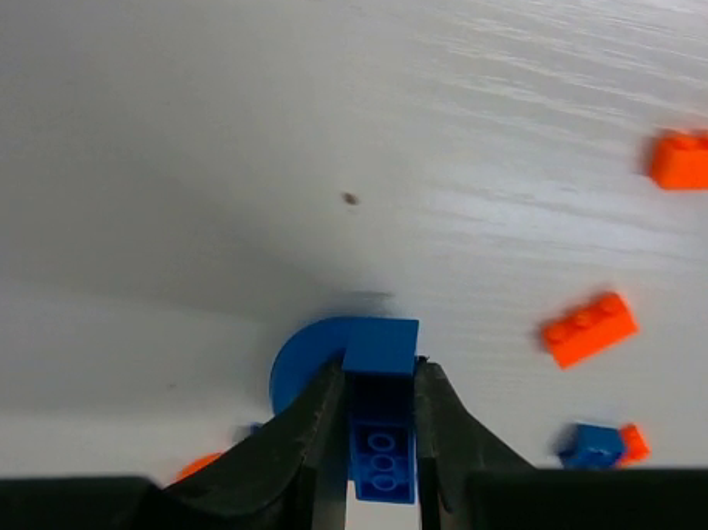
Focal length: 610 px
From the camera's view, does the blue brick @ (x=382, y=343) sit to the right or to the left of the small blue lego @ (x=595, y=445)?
left
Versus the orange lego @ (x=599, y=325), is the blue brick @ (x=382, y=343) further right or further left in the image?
left
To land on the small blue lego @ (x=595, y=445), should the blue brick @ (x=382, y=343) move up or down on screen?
down
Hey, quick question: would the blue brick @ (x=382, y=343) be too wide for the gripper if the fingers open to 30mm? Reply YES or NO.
NO
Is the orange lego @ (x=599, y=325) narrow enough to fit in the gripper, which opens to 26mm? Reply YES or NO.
YES
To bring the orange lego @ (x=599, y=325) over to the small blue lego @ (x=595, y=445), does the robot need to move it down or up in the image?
down
